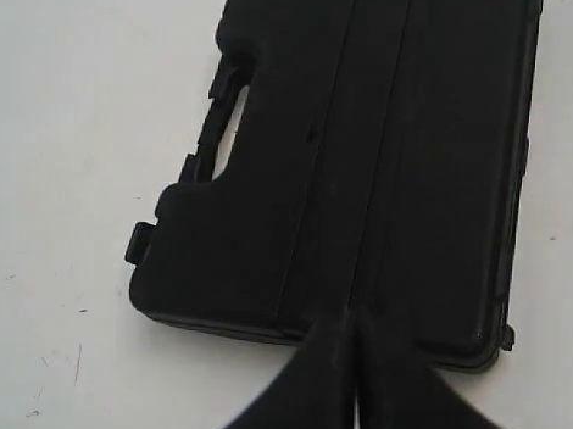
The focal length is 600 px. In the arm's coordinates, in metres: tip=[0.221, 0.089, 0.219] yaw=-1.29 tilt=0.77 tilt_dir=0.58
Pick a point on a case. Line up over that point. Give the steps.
Case: at (360, 144)
Spot straight below the gripper: (456, 426)
Gap right in the image: about -0.042 m
Gap up in the image: about 0.155 m
Image right, in the arm's axes = (cos(yaw), sin(yaw)) = (cos(-1.29), sin(-1.29)) = (0.277, -0.961)
Image up, in the arm's axes = (-sin(yaw), cos(yaw)) = (0.961, 0.277)
Move = gap right * image right + gap up * image up = -0.042 * (0.277, -0.961) + 0.155 * (0.961, 0.277) = (0.137, 0.083) m
Target = tip + move = (0.221, 0.089) + (0.137, 0.083) = (0.358, 0.172) m
Length of the move = sqrt(0.137^2 + 0.083^2) = 0.160 m
Lined up before the move (within 0.02 m)? 0.160 >= 0.02, so no
